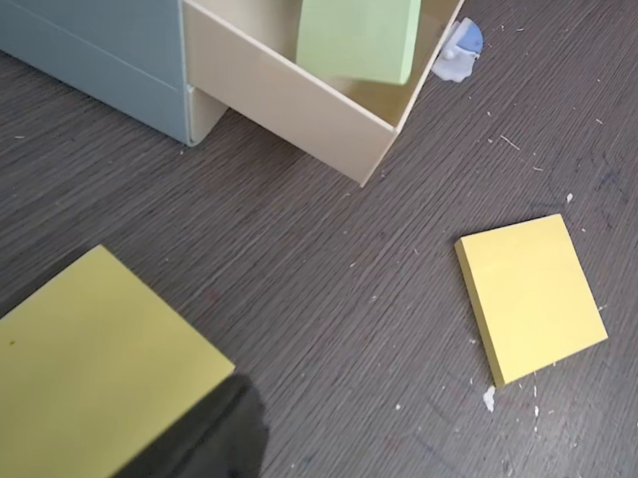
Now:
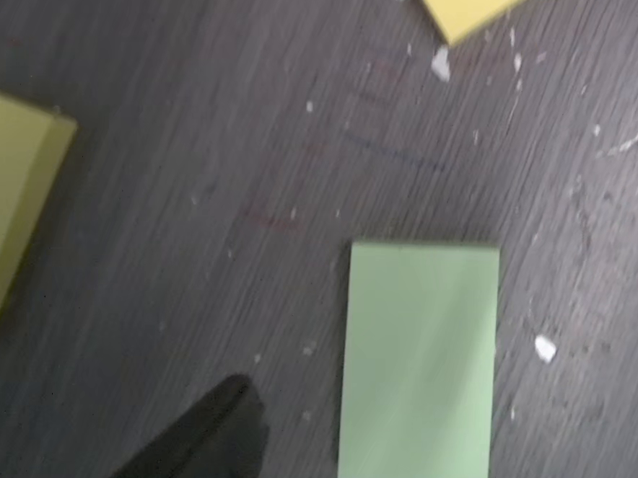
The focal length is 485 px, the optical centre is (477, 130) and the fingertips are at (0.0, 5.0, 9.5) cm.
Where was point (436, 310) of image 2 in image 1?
out of view
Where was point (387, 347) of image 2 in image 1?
out of view
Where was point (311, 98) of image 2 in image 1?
[400, 400]
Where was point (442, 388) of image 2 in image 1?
out of view
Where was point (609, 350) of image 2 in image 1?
out of view
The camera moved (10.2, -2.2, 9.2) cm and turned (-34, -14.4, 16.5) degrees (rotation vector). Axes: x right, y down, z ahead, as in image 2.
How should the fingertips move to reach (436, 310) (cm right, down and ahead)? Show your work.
Match in image 1: out of view, so can't triangulate
Depth by eye ≈ 16.8 cm
Right of the camera ≈ -1.4 cm
Down from the camera ≈ 5.9 cm
From the fingertips = (right, down, depth) - fingertips = (-1.4, 5.9, 16.8) - (0.0, 5.0, 9.5) = (-1.4, 0.9, 7.3) cm
Would the fingertips close on that exact spot? no
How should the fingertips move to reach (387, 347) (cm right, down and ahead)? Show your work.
Match in image 1: out of view, so can't triangulate
Depth by eye ≈ 16.5 cm
Right of the camera ≈ -3.1 cm
Down from the camera ≈ 7.0 cm
From the fingertips = (right, down, depth) - fingertips = (-3.1, 7.0, 16.5) - (0.0, 5.0, 9.5) = (-3.1, 2.0, 7.0) cm
Would the fingertips close on that exact spot? no
